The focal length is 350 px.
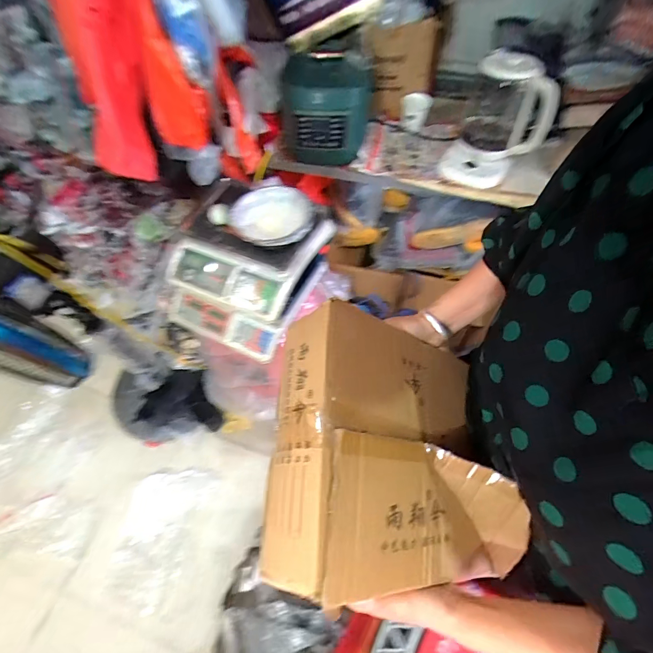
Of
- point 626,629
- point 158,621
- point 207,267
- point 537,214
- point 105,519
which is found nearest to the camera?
point 626,629

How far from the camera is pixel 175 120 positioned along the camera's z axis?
0.756 m

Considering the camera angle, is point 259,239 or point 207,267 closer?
point 259,239

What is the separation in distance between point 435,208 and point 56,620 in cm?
165.5

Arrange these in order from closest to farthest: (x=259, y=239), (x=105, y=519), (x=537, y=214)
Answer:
(x=537, y=214) → (x=259, y=239) → (x=105, y=519)

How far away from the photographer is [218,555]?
115.2cm

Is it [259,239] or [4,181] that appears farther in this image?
[4,181]

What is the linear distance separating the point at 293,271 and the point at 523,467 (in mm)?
648

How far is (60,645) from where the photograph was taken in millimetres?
1029

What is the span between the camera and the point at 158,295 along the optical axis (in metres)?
1.279

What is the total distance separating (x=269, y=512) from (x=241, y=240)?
602mm

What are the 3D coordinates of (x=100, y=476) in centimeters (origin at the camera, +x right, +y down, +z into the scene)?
(-81.2, 53.9, 127.1)

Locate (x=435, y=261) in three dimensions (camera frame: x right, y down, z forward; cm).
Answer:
(35.3, -21.2, 115.1)

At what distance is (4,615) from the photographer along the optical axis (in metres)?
1.020

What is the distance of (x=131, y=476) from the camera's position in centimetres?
129.8

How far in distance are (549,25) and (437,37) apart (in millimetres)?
266

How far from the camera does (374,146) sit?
1011 millimetres

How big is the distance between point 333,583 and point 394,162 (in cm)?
97.9

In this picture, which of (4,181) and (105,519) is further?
(4,181)

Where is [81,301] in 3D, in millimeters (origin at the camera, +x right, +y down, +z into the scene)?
(-633, -64, 915)

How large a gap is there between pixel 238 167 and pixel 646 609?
1.116 m

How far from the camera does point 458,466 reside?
1.387 ft

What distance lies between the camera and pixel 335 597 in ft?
0.971
